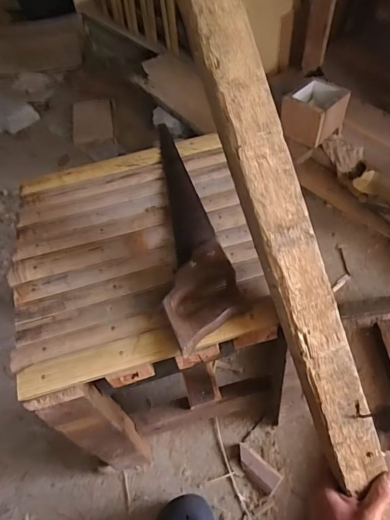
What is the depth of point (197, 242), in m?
0.542
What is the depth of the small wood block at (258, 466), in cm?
75.2
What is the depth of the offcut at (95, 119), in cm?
138.0
